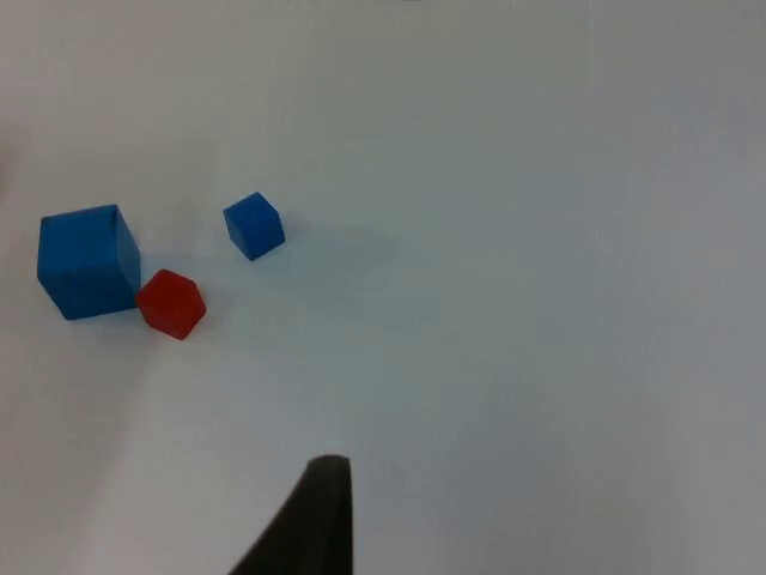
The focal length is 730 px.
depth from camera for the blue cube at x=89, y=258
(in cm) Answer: The blue cube at x=89, y=258 has a depth from the camera of 45.2 cm.
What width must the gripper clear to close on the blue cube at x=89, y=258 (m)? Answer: The blue cube at x=89, y=258 has a width of 0.070 m.
